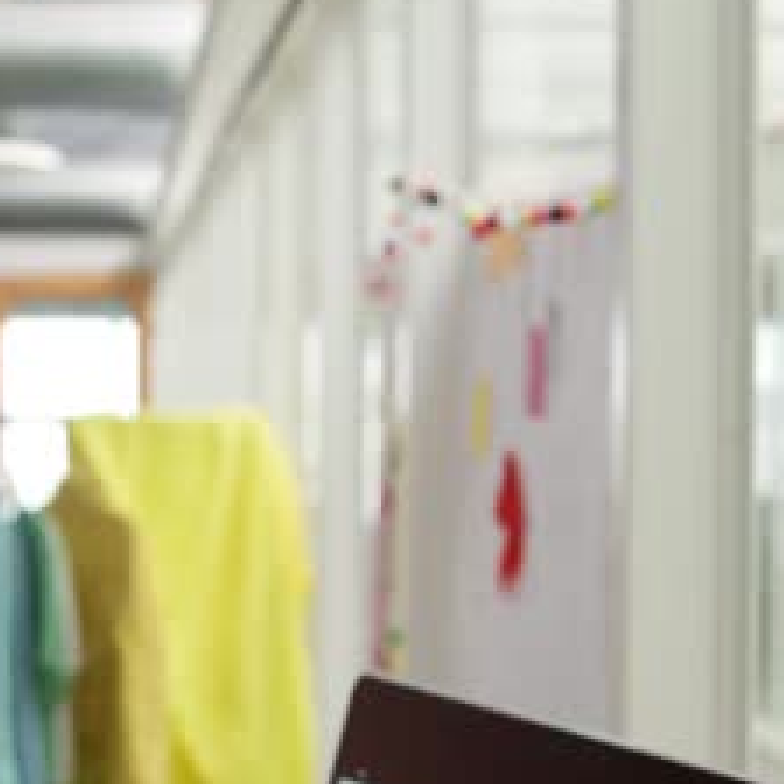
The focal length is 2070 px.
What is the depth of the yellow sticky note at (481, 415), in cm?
185.0
